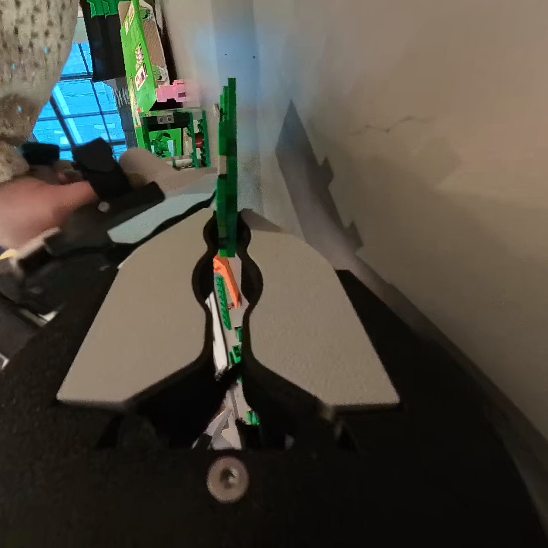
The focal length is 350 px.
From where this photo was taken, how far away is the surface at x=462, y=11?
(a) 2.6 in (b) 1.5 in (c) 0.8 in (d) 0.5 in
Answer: a
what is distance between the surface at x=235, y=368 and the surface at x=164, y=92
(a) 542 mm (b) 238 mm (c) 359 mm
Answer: c
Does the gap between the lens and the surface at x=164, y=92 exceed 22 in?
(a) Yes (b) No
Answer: b
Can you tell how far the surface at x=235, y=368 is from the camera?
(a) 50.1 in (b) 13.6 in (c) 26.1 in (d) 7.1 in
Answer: b
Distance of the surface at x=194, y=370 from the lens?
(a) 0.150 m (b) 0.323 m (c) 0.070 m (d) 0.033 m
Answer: c
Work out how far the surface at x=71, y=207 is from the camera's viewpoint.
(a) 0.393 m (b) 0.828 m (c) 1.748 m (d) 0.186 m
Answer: d
